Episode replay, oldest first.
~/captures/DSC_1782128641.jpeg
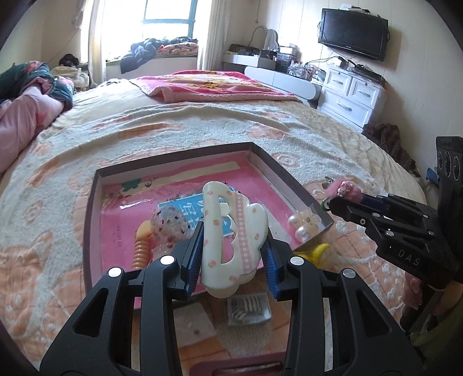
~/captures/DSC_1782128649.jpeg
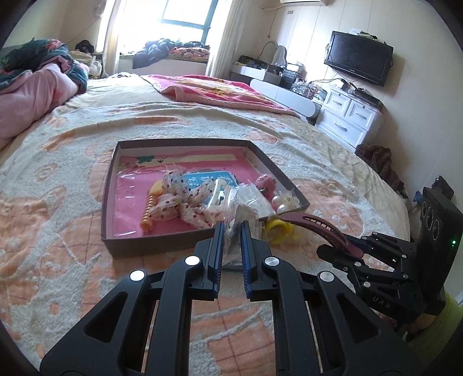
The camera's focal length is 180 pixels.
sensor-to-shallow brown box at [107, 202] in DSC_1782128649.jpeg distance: 193 millimeters
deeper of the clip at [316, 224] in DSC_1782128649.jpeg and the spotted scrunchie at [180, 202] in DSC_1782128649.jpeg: the spotted scrunchie
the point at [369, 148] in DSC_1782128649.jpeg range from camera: 1083 millimeters
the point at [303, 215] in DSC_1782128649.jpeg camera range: 189 millimeters
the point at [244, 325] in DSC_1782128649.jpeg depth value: 138 millimeters
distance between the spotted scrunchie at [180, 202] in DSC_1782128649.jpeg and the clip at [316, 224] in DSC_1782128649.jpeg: 170 millimeters
